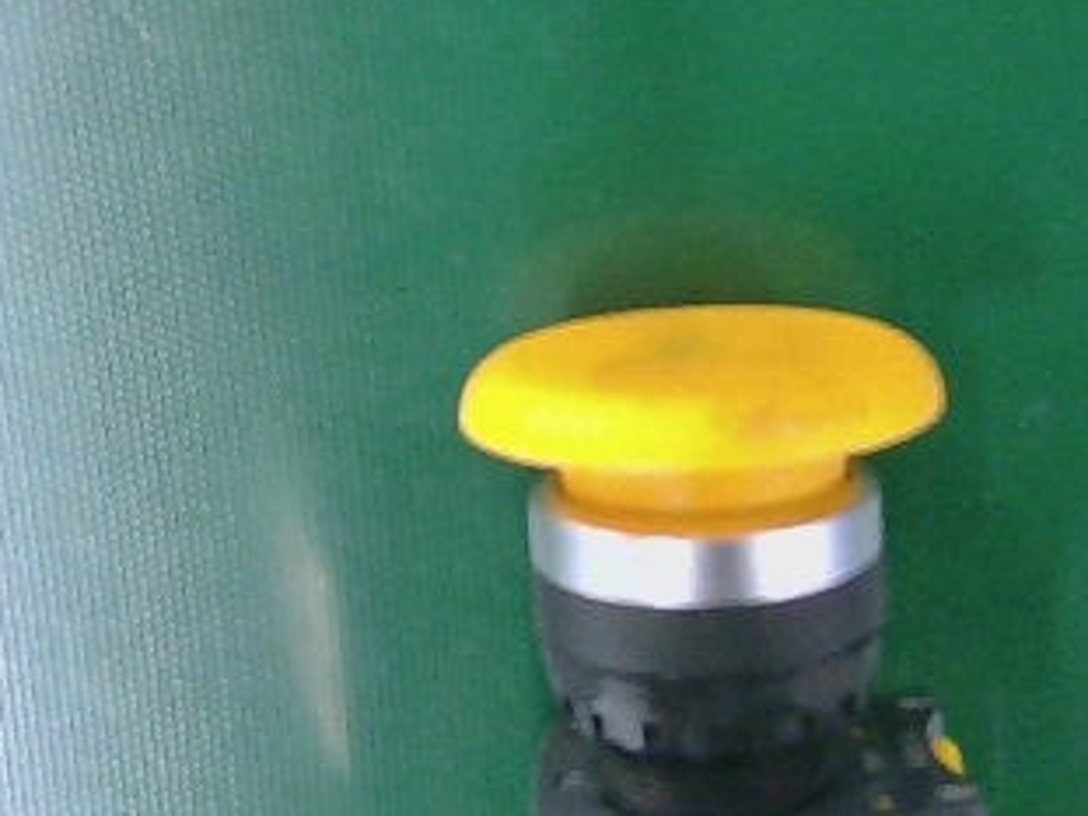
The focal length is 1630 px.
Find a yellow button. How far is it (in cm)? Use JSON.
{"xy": [673, 415], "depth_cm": 13.1}
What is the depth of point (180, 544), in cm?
15.7
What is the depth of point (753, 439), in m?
0.131
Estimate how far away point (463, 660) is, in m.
0.159
